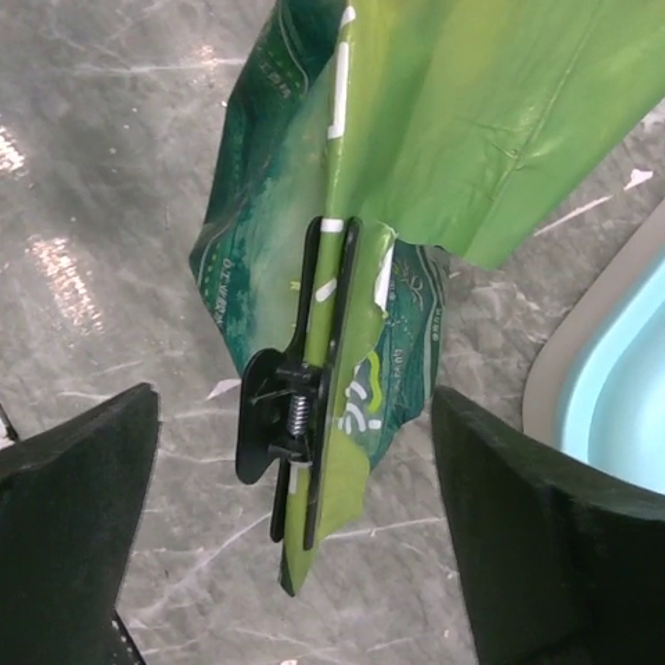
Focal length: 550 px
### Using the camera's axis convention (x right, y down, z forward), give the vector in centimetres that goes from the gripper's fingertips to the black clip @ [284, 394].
(-0.2, -0.2, -1.1)

